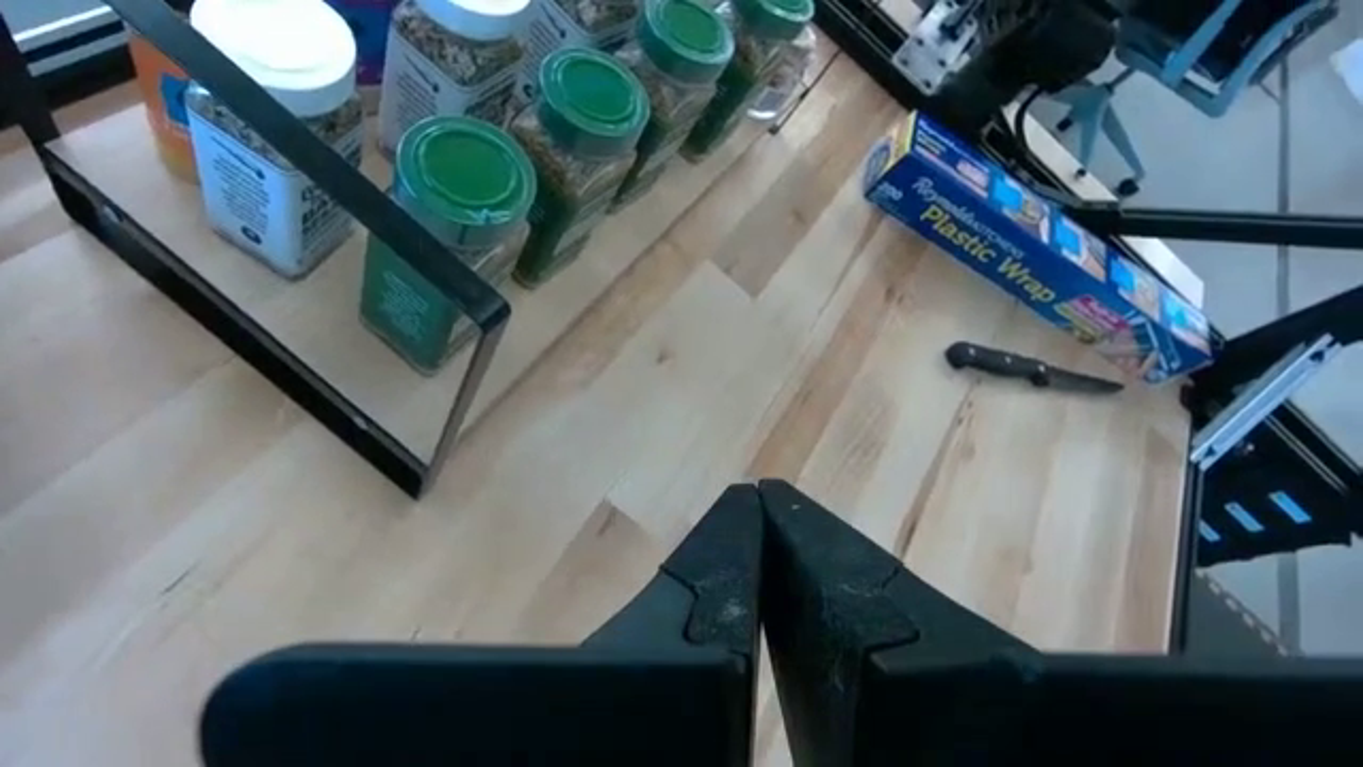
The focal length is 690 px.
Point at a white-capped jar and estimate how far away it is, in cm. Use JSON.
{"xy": [456, 54], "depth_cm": 26.9}
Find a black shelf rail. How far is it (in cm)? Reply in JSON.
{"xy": [96, 211], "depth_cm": 28.6}
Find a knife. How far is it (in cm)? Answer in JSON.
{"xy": [967, 354], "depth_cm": 53.0}
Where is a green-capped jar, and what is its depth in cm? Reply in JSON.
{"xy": [461, 167], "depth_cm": 22.6}
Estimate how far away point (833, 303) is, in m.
0.501
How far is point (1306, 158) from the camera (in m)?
3.839
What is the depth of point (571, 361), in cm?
38.7
